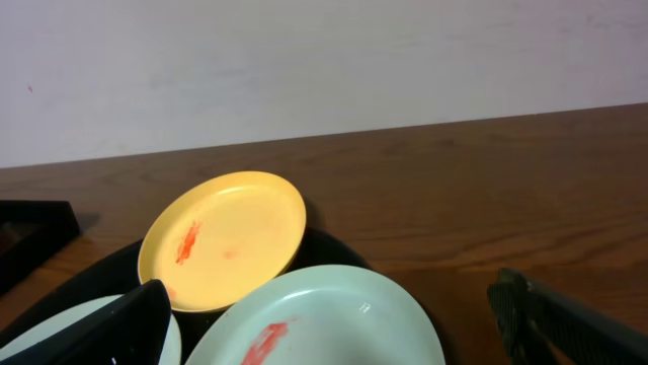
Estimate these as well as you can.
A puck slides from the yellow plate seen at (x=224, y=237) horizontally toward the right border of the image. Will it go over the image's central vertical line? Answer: yes
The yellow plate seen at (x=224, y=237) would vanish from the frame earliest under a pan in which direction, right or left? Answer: right
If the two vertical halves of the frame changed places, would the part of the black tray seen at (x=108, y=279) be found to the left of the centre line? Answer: no
